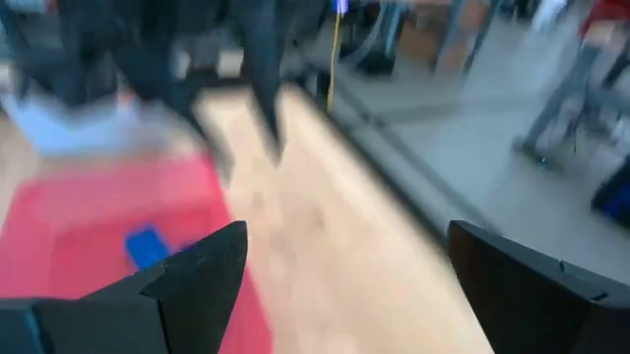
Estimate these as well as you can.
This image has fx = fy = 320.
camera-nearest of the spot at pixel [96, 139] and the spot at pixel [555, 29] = The spot at pixel [96, 139]
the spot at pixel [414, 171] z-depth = 1.94 m
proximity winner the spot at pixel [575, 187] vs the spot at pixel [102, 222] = The spot at pixel [102, 222]
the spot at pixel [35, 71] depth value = 0.16 m
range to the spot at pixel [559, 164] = 2.17 m
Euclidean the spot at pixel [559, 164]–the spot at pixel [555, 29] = 4.41 m
